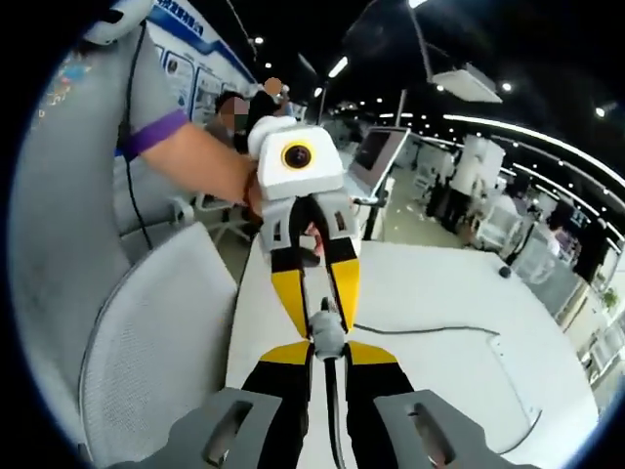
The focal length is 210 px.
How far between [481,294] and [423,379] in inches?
17.03

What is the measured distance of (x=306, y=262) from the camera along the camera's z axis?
0.494 meters

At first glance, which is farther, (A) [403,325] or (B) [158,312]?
(A) [403,325]

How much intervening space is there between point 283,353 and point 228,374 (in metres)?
0.240

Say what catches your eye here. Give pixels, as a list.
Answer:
- black cable (332, 386)

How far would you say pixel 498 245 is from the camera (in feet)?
6.589

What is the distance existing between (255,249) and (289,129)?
1.370 feet

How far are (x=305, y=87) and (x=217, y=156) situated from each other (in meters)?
1.440

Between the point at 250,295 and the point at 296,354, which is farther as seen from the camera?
the point at 250,295

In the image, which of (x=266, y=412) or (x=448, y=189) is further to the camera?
(x=448, y=189)

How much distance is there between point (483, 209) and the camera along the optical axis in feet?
7.192

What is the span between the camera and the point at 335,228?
0.168m

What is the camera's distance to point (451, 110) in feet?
11.014

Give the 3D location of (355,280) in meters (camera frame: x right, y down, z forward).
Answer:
(0.023, 0.026, 0.137)

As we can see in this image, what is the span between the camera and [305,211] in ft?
0.667

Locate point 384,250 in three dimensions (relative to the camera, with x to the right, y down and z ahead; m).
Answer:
(0.199, 0.024, 0.648)

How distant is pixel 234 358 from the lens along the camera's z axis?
0.267m

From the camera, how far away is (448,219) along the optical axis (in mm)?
3118
